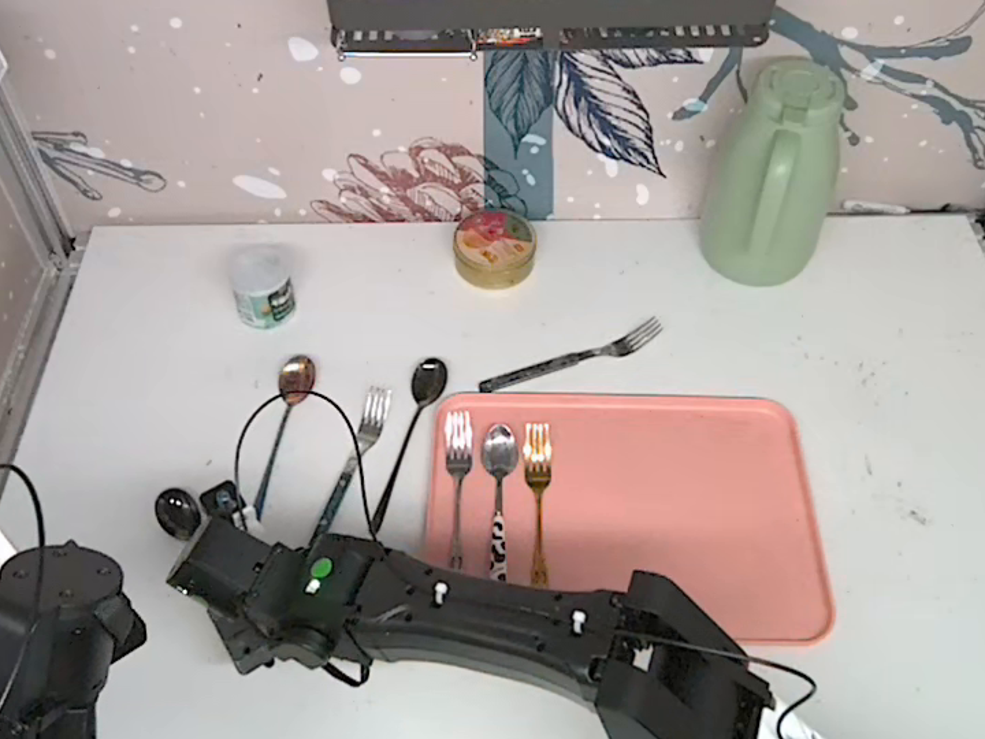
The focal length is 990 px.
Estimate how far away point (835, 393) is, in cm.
108.6
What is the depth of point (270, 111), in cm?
116.7
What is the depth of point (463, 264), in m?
1.17
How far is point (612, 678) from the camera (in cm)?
57.3
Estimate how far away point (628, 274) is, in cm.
119.6
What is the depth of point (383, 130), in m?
1.19
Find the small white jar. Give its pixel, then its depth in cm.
(261, 277), 111.1 cm
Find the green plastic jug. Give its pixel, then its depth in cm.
(765, 204), 102.8 cm
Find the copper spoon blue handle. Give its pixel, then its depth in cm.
(296, 378), 108.2 cm
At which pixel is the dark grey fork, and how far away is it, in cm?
(632, 341), 112.3 cm
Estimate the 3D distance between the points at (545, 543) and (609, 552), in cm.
6.2
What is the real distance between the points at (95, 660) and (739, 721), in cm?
38.5
